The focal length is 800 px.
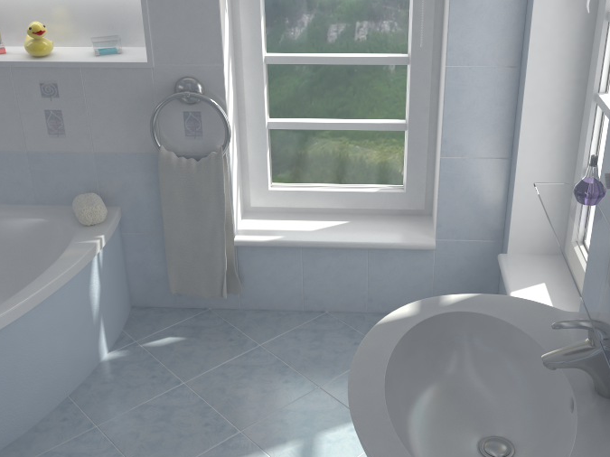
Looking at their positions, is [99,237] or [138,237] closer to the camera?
[99,237]

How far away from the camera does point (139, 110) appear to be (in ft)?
9.41

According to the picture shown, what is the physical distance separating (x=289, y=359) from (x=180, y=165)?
802mm

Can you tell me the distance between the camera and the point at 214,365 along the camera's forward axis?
2.90 m

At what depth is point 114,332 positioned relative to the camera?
3.03m

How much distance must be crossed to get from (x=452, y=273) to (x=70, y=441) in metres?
1.49

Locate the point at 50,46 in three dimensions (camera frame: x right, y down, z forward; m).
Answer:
(-0.90, -0.64, 2.85)

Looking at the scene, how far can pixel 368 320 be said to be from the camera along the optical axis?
3130mm

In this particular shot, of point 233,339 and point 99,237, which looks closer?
point 99,237

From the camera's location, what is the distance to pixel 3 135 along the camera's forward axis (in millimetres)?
2960

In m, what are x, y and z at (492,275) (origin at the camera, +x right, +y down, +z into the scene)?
(0.72, 0.18, 3.05)

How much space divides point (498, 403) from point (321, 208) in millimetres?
1700

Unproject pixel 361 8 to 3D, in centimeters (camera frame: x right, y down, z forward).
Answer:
(20, -78, 284)

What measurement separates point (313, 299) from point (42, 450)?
1140mm

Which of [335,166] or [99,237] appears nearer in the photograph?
[99,237]

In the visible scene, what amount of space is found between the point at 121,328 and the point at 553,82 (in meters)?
1.82

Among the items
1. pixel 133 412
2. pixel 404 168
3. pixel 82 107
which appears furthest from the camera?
pixel 404 168

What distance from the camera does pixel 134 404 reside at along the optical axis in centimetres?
272

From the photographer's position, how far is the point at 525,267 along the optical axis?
2.80 metres

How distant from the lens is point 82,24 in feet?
9.64

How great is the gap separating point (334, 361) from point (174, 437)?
0.64 metres

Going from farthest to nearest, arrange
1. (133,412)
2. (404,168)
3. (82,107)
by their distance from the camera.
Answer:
(404,168) > (82,107) > (133,412)

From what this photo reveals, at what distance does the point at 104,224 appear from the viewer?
2.92 metres
